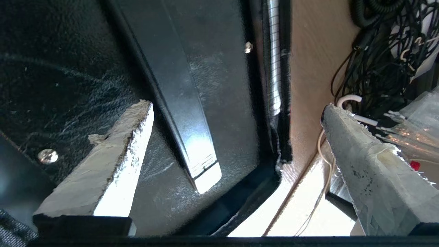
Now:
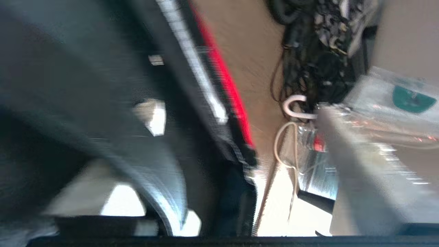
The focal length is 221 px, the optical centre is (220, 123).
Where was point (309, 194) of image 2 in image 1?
[337, 197]
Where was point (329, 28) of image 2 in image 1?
[403, 40]
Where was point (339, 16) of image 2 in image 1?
[418, 30]
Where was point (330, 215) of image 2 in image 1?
[353, 222]
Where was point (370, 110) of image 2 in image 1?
[426, 123]
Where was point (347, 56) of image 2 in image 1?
[414, 74]
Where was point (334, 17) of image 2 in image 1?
[412, 30]
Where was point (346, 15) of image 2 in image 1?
[425, 32]
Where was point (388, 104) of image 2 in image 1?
out of view
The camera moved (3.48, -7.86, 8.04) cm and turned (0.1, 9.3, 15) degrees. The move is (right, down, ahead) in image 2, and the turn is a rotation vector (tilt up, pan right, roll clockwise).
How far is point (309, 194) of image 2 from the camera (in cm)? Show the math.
In image 1: (337, 197)
Lens distortion: small
Corrected for the turn = (337, 197) rotated by (-0.1, -9.3, -15) degrees = (308, 166)
Disparity in y = 166 − 194 = -28 px
Pixels from centre = 166 − 123 = 43 px
Depth = (focal length × move down − pixels from centre × move ahead) ÷ disparity = (221 × (-7.86) − 43 × 8.04) ÷ (-28) = (-1737.06 − 345.72) ÷ (-28) = -2082.78 ÷ (-28) = 74.4 cm
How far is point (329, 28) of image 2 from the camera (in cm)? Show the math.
In image 1: (403, 40)
Lens distortion: small
Corrected for the turn = (403, 40) rotated by (-0.1, -9.3, -15) degrees = (326, 13)
Disparity in y = 13 − 28 = -15 px
Pixels from centre = 13 − 123 = -110 px
Depth = (focal length × move down − pixels from centre × move ahead) ÷ disparity = (221 × (-7.86) − (-110) × 8.04) ÷ (-15) = (-1737.06 − (-884.4)) ÷ (-15) = -852.66 ÷ (-15) = 56.8 cm
